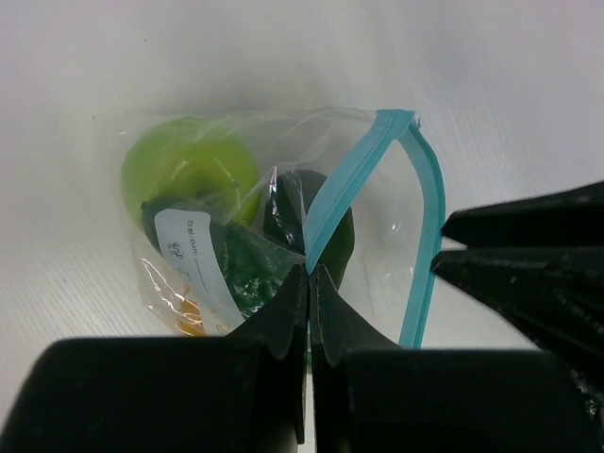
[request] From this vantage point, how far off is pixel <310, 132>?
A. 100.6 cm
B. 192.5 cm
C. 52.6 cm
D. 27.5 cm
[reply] D.
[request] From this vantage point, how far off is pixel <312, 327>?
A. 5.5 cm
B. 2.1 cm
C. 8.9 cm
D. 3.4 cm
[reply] C.
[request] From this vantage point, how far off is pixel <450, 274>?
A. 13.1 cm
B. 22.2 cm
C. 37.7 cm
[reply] A.
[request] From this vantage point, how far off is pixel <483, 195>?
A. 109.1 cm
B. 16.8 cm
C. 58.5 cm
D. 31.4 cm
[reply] D.
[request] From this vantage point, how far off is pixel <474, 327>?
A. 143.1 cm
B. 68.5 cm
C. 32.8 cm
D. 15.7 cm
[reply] C.
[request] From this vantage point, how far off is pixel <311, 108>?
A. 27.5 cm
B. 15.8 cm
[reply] A.
